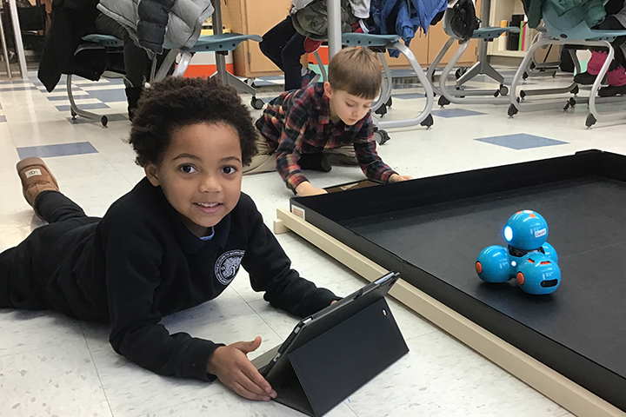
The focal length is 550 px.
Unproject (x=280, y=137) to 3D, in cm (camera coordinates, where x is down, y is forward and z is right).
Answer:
(-23, 177, -11)

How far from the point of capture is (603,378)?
25.4 inches

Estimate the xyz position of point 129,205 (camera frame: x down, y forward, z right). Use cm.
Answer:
(0, 75, -25)

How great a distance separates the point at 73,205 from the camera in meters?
1.21

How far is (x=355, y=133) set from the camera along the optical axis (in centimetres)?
164

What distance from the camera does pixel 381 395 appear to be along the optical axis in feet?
2.36

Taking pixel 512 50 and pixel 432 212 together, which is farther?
pixel 512 50

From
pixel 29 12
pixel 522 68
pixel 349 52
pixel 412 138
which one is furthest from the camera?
pixel 29 12

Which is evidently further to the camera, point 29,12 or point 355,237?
point 29,12

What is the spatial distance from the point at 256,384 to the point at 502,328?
0.36 m

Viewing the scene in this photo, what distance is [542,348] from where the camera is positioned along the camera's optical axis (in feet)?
2.36

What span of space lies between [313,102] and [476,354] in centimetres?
95

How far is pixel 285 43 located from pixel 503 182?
6.58 feet

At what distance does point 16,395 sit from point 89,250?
216 mm

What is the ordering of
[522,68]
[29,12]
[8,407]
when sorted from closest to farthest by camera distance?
[8,407] < [522,68] < [29,12]

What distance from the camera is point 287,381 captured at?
0.72 metres

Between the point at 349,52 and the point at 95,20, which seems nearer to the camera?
the point at 349,52

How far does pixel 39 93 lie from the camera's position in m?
4.34

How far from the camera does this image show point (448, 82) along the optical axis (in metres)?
4.64

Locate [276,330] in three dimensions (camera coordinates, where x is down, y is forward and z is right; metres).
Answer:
(0.20, 0.89, -0.06)

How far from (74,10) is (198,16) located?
87cm

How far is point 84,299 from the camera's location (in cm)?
84

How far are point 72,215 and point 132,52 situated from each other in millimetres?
1478
